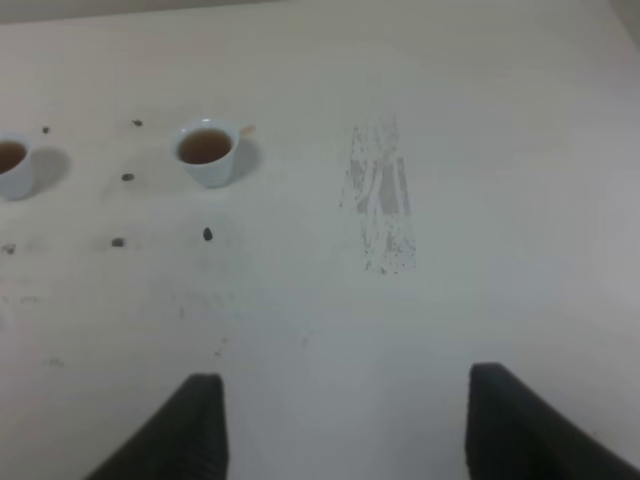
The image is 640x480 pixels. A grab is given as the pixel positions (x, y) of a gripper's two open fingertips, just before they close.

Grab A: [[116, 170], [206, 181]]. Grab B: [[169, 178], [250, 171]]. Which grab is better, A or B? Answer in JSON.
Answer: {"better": "B", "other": "finger_hits_object"}

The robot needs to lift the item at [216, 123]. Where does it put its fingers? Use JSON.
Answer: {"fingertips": [[164, 178], [257, 154]]}

